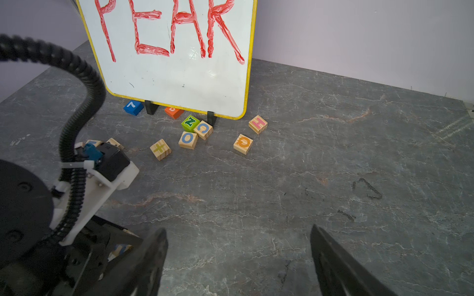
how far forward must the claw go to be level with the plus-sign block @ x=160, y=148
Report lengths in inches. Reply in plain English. In the pointing direction, the distance still to close between the jaws and the plus-sign block @ x=160, y=148 is 9.1 inches.
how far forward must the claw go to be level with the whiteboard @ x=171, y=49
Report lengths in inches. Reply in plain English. In the pointing direction, the distance still to close between the jaws and the whiteboard @ x=171, y=49 is 11.7 inches.
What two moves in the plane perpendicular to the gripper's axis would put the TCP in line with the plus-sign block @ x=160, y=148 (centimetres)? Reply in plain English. To center the plus-sign block @ x=160, y=148 on the tool axis, the gripper moves 15.7 centimetres to the left and 6.7 centimetres down.
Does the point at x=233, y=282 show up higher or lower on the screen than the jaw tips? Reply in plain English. The point at x=233, y=282 is lower in the 2D image.
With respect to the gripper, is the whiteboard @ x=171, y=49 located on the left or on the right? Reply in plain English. Relative to the gripper, the whiteboard @ x=171, y=49 is on the left.
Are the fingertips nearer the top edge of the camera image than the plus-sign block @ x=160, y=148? No.
